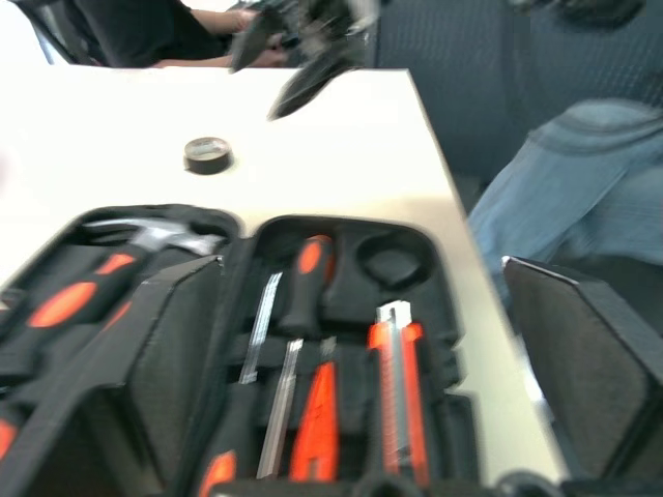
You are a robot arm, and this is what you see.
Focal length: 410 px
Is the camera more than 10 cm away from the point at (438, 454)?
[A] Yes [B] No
A
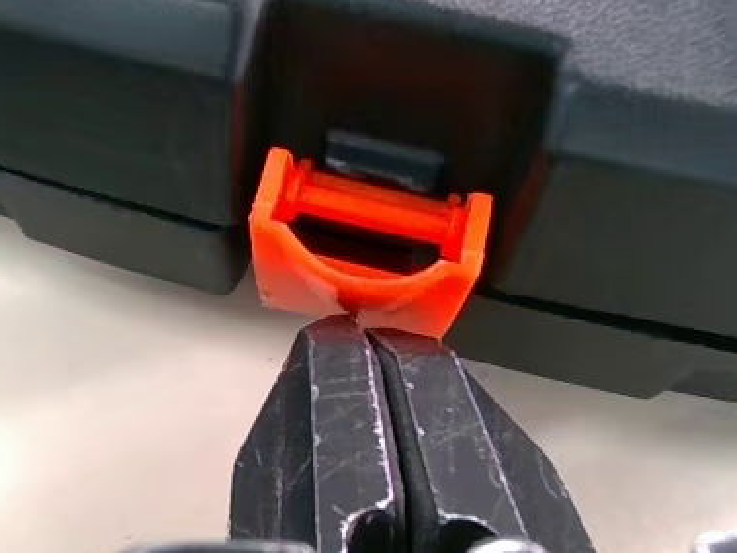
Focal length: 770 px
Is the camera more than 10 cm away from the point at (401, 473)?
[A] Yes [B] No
B
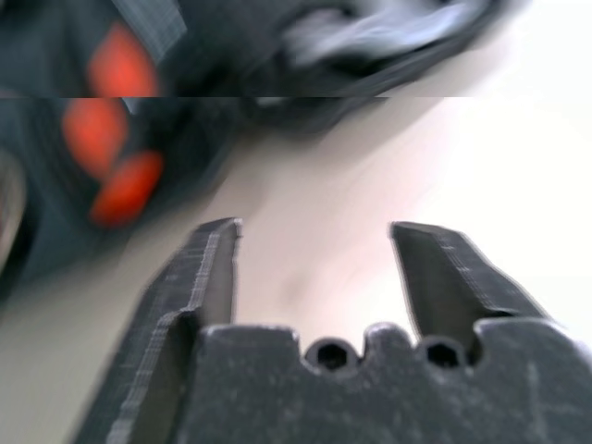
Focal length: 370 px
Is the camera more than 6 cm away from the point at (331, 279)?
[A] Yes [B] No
A
